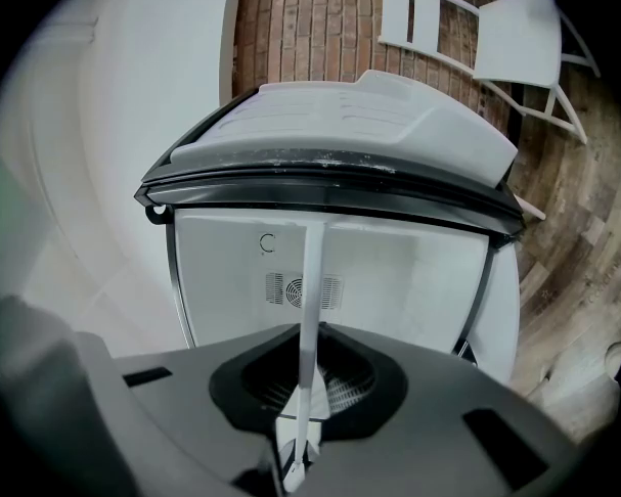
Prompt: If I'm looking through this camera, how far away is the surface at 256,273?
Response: about 15.1 in

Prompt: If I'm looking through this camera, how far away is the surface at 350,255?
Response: about 14.1 in

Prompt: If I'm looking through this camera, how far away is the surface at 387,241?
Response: about 13.2 in

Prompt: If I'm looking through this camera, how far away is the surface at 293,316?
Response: about 15.7 in

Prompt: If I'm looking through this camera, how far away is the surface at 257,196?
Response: about 4.7 in

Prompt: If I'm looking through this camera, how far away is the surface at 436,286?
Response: about 8.8 in

